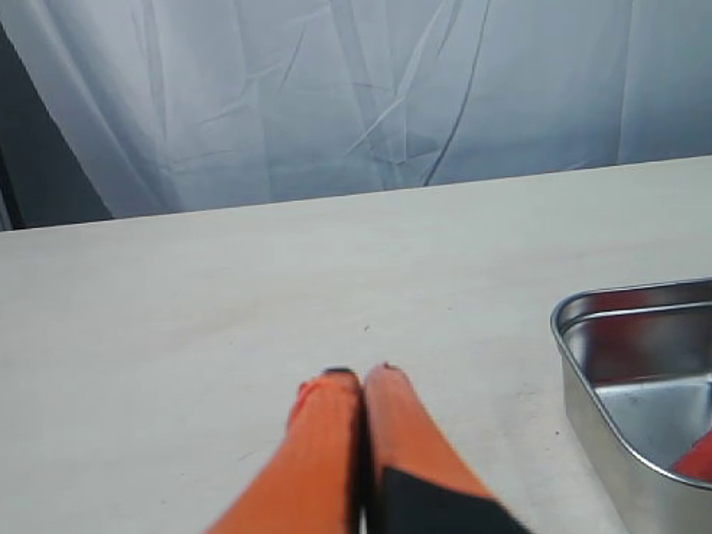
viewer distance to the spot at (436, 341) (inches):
19.3
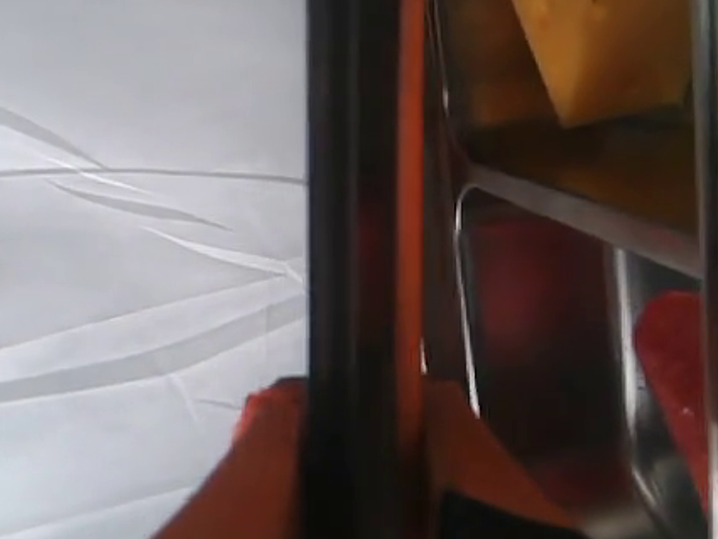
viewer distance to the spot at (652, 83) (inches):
7.6
